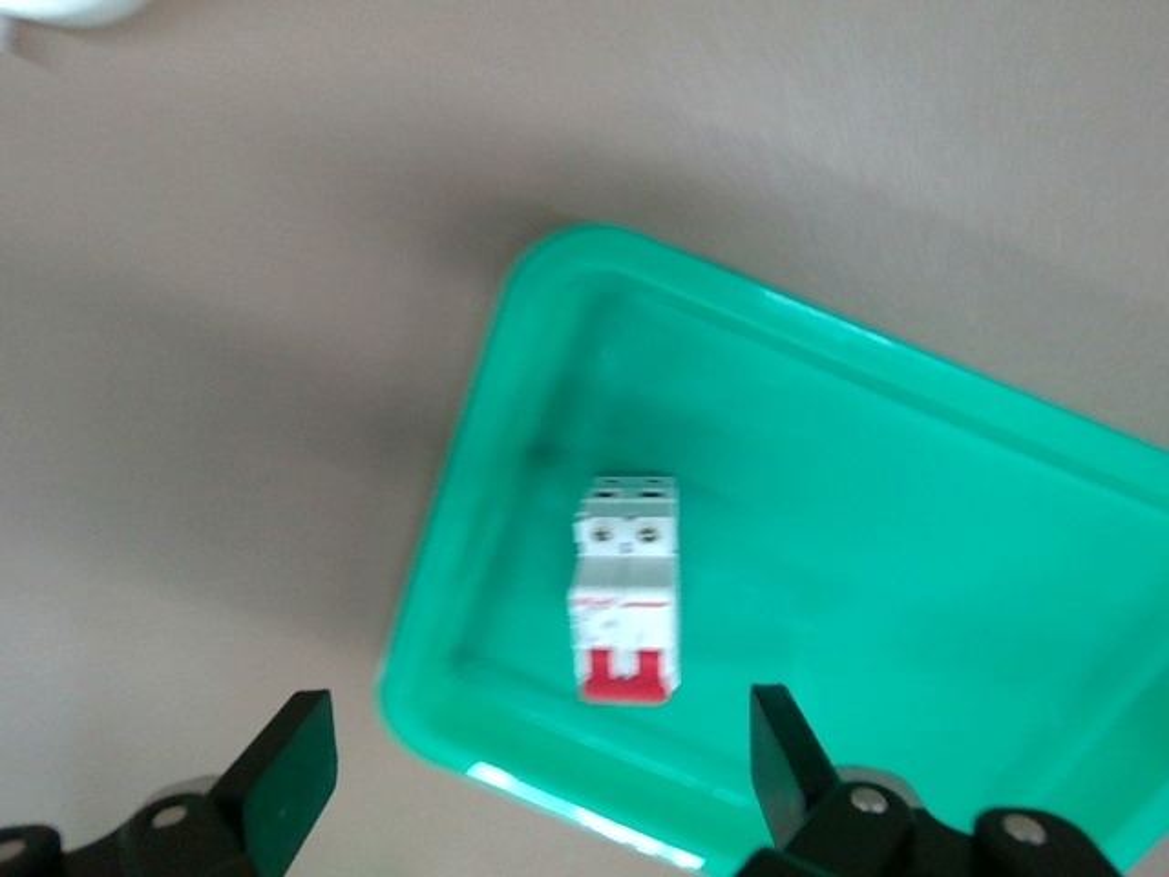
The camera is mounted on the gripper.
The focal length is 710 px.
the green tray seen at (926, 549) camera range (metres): 0.29
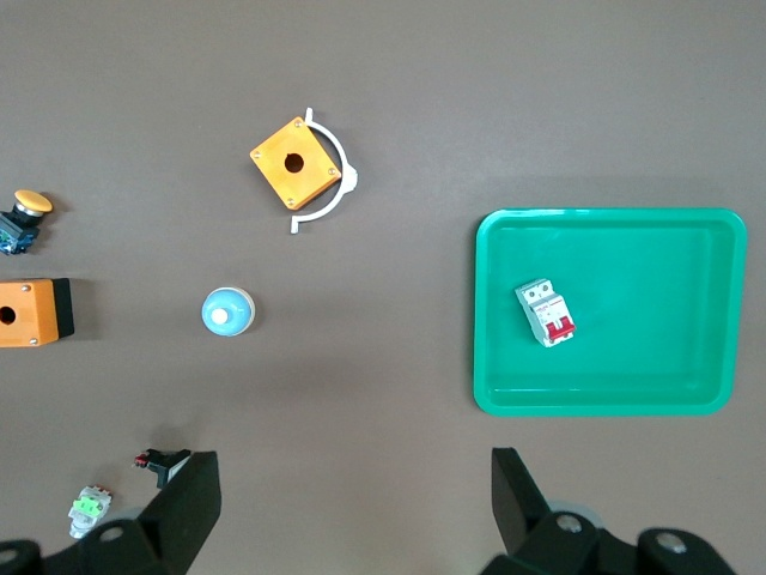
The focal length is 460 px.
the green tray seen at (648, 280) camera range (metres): 0.59
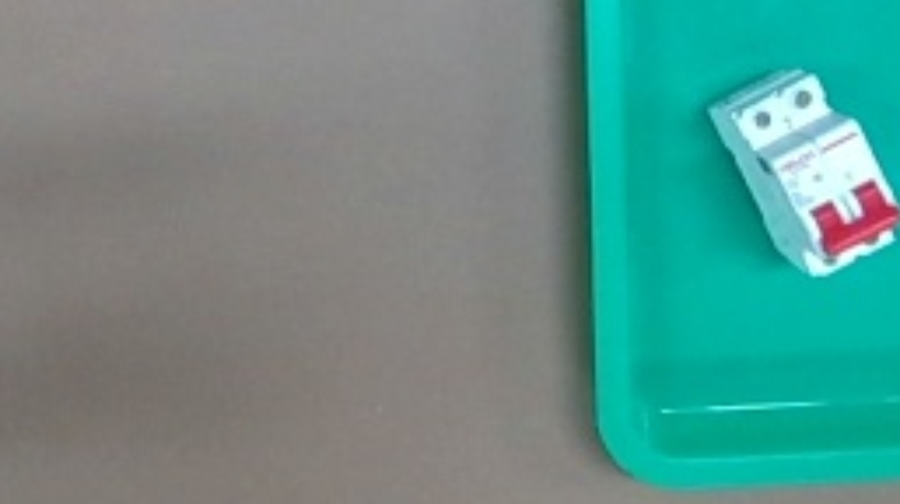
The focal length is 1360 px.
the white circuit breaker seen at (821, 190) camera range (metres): 0.51
